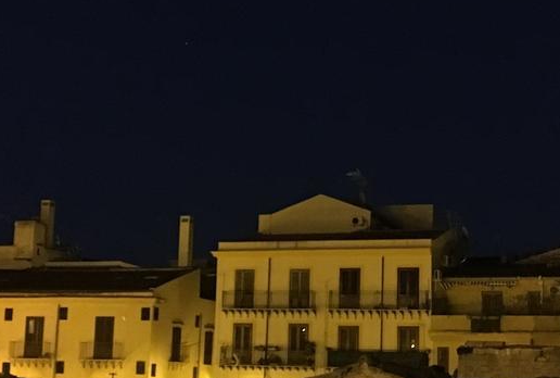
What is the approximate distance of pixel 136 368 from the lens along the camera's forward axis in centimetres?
4422

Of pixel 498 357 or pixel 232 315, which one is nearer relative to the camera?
pixel 498 357

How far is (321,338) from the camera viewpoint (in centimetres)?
4292

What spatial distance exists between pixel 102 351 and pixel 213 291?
8016mm

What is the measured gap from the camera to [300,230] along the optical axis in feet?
152

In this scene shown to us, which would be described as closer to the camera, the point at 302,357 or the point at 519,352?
the point at 519,352

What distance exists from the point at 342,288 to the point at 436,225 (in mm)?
5930

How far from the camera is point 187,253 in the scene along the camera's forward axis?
167ft

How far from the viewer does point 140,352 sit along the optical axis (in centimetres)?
4413

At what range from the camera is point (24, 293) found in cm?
4545

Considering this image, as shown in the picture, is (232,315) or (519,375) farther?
(232,315)

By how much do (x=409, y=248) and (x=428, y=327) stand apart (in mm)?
3092

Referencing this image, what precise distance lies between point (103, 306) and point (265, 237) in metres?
6.91

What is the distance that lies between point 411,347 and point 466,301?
2618 millimetres

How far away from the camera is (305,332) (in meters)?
43.5

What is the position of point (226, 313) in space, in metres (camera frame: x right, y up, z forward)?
(-2.10, -4.89, 44.71)

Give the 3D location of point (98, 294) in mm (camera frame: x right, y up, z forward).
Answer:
(-7095, -4135, 44525)

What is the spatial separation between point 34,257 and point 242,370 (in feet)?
50.3

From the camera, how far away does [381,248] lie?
4312 centimetres

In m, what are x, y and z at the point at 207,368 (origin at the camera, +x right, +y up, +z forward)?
(-2.95, -7.38, 46.76)

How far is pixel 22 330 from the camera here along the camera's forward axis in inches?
1780
